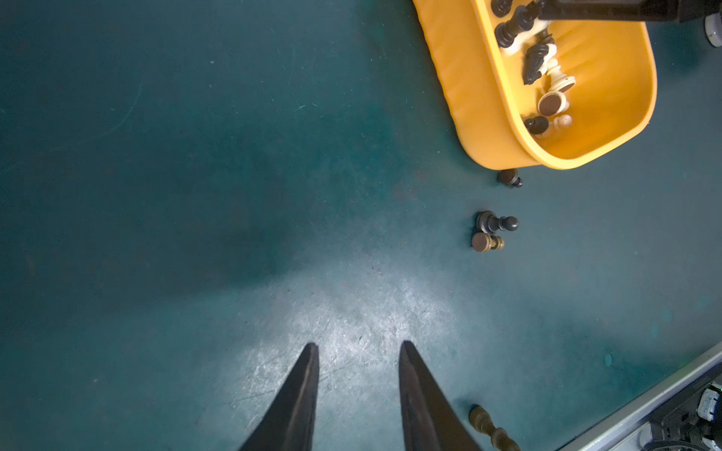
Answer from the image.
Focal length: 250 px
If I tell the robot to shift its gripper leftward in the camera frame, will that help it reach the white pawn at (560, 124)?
no
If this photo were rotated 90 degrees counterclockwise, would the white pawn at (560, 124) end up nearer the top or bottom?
top
